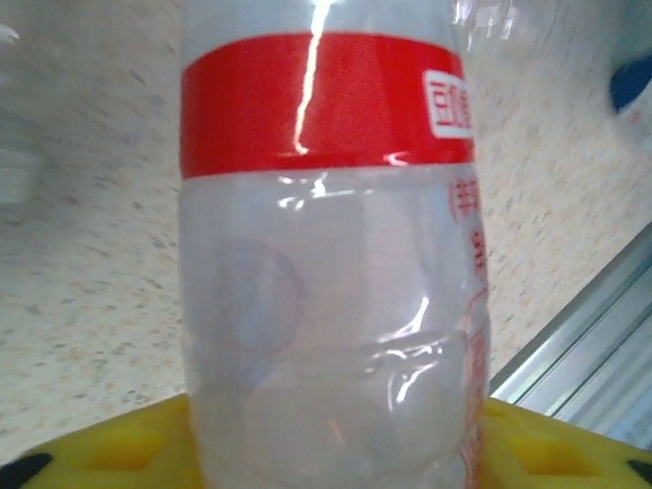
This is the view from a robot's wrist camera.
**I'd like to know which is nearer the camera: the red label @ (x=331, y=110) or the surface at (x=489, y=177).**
the red label @ (x=331, y=110)

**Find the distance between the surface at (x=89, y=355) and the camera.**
19 cm

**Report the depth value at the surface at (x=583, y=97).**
25 cm

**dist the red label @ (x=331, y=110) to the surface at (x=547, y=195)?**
23 cm

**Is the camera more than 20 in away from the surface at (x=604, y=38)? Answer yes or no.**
no

